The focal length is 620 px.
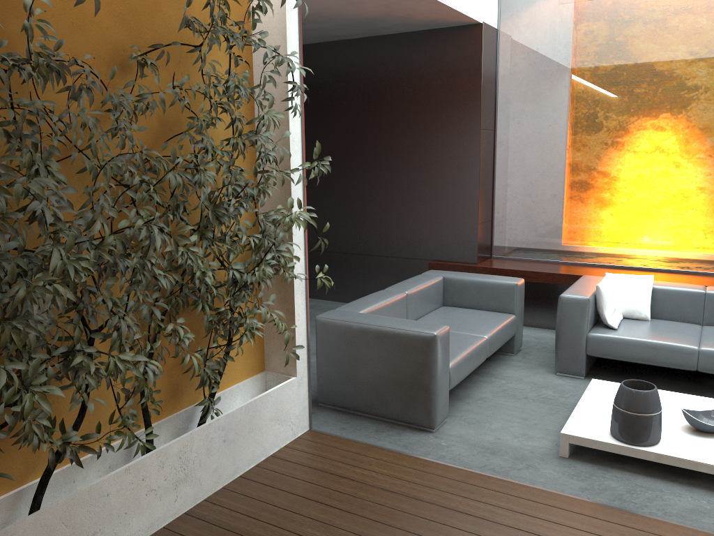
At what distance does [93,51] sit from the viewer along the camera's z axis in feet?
8.88

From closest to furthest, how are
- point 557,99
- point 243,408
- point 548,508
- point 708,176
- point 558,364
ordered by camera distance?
point 548,508
point 243,408
point 558,364
point 708,176
point 557,99

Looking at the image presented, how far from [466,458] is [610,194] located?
3.67 metres

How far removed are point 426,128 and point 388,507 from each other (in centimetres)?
438

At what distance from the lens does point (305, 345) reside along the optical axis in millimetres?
3875

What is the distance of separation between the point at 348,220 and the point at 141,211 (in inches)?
177

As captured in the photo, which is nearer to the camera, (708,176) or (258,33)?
(258,33)

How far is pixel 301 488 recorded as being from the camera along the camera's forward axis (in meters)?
3.28

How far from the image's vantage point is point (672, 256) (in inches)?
235

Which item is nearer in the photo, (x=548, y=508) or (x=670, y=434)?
(x=548, y=508)

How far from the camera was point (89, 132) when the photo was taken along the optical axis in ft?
8.94

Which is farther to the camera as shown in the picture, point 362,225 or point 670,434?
point 362,225

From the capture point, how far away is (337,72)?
695 centimetres

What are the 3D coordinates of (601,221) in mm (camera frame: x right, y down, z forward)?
(2465, -468, 6237)

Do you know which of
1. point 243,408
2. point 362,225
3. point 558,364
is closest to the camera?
point 243,408

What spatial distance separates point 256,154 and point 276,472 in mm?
1841

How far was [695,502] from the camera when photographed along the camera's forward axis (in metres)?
3.13

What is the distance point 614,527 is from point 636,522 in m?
0.13

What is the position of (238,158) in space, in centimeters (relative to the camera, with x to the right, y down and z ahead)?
(-68, -63, 357)

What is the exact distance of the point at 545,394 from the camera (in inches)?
179

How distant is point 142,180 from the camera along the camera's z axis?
8.56 ft

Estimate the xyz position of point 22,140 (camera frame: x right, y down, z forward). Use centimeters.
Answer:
(-119, -45, 220)

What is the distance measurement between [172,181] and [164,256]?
585 millimetres
